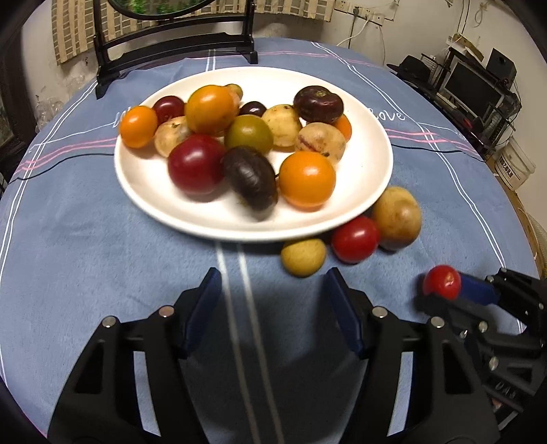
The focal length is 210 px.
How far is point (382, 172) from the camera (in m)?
0.15
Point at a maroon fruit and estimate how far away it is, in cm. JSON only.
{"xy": [194, 167], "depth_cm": 11.9}
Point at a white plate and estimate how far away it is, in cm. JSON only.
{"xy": [363, 171], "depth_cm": 16.8}
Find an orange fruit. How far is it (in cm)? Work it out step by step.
Location: (306, 179)
Endpoints: (302, 209), (311, 152)
Apparent span = √((311 − 302)² + (209 − 152)²) = 58 px
Actual span ≈ 3.8 cm
Distance = focal length × actual span ÷ apparent span = 210 × 3.8 ÷ 58 = 13.8 cm
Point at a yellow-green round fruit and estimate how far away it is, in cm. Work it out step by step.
Location: (303, 258)
Endpoints: (281, 261), (326, 256)
Apparent span = √((326 − 281)² + (261 − 256)²) = 45 px
Actual span ≈ 2.6 cm
Distance = focal length × actual span ÷ apparent span = 210 × 2.6 ÷ 45 = 12.1 cm
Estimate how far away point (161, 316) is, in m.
0.07
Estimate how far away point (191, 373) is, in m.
0.09
